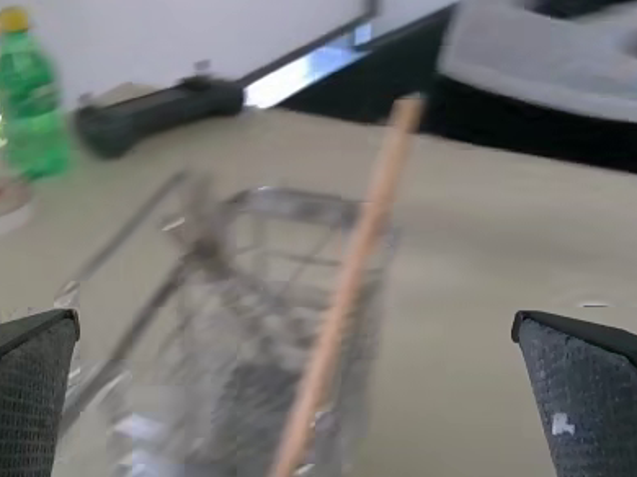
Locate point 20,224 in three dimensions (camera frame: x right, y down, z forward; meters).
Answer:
(-0.282, -0.014, 0.588)

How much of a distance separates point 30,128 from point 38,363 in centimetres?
62.1

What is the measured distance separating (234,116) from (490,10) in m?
0.359

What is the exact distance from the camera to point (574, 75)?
2.816 ft

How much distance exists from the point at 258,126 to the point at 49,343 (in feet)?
2.370

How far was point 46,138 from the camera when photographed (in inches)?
25.51

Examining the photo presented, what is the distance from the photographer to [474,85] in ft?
3.064

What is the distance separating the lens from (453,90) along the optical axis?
3.173 ft

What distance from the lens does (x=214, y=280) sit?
11.40 inches

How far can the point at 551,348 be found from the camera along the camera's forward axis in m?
0.096

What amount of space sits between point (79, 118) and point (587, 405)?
717mm

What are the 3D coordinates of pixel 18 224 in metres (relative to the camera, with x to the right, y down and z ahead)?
(-0.283, -0.014, 0.587)

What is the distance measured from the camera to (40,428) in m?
0.080

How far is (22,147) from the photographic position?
64.2 cm

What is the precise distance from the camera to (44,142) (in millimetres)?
649

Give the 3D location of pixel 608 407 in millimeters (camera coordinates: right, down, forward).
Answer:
(35, 21, 83)
